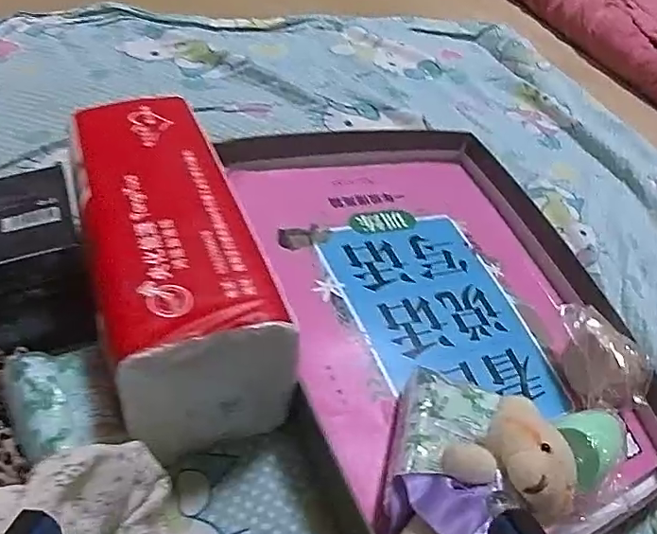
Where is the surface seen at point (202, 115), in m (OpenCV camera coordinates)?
(-0.100, -0.125, 0.457)

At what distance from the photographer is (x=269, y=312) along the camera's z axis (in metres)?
0.22

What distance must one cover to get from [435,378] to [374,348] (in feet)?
0.15

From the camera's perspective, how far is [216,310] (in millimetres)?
216

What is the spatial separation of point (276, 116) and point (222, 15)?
202 millimetres

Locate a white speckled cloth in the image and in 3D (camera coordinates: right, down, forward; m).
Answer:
[105, 518], at (-0.080, 0.088, 0.183)

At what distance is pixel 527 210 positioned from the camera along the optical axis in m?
0.42

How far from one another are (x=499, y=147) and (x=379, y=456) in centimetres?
34.7

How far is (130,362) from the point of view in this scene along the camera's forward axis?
0.648 feet

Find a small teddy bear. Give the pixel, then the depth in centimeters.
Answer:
(522, 462), 22.4 centimeters

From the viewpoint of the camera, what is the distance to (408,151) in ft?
1.47

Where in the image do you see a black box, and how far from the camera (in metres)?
(10, 254), 0.247 metres

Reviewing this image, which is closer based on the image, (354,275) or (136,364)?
(136,364)

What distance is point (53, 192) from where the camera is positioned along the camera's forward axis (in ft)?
0.93

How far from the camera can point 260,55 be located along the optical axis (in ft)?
1.79

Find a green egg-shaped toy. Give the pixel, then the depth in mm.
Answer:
(596, 441), 264 mm

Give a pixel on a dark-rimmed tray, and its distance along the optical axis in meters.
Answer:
(484, 167), 0.451 meters

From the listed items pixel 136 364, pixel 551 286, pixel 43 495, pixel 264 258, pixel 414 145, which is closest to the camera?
pixel 43 495

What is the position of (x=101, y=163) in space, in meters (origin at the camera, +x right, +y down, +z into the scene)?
(-0.110, -0.054, 0.268)

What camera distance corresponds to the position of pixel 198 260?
233mm

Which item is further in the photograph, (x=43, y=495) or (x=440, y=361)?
(x=440, y=361)

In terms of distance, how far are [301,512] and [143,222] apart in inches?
5.96
